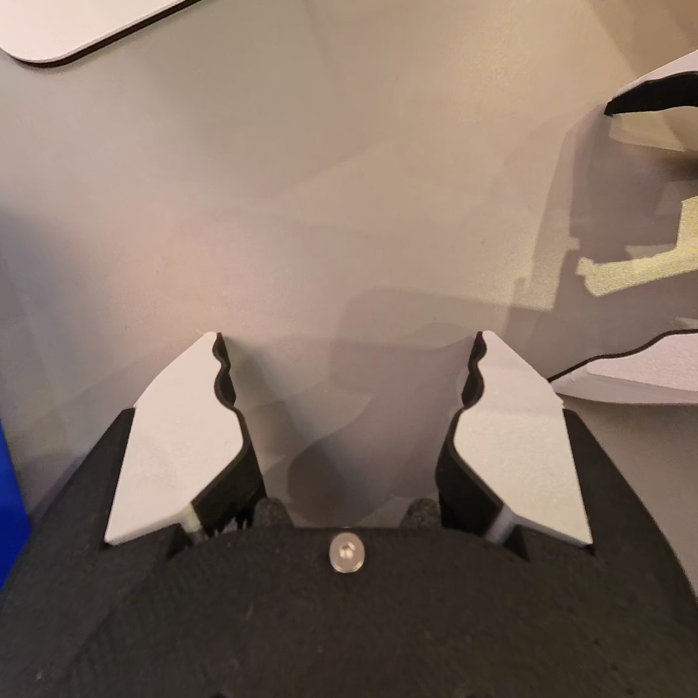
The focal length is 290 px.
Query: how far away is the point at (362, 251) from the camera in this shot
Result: 14.4 centimetres.
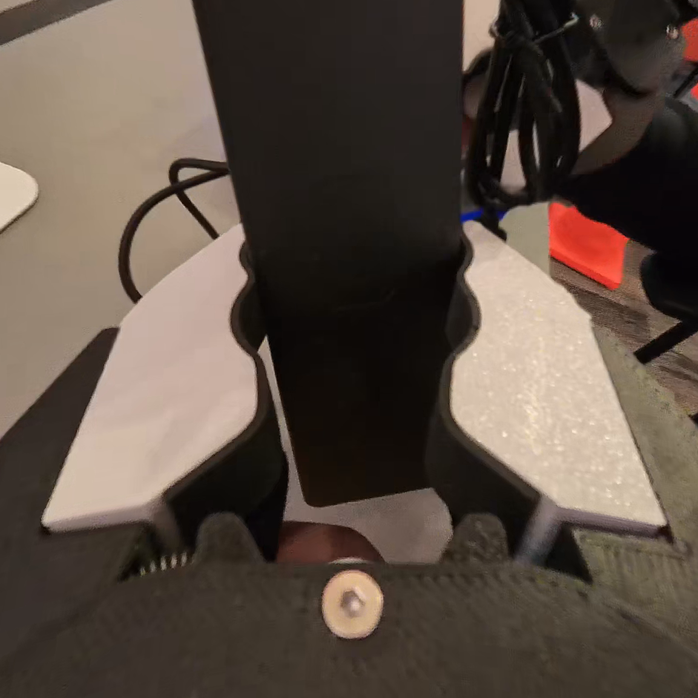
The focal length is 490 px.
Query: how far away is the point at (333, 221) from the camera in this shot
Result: 9.8 centimetres.
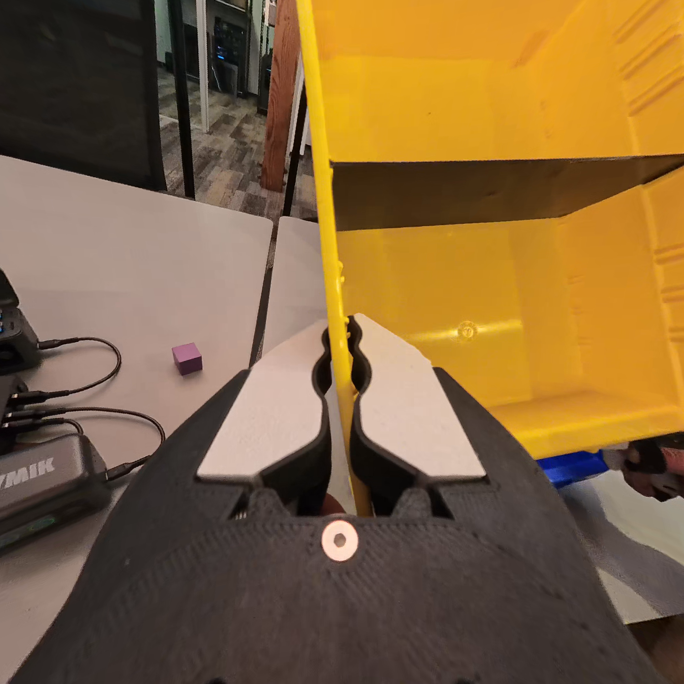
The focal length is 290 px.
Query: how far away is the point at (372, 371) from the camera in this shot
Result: 9.2 centimetres.
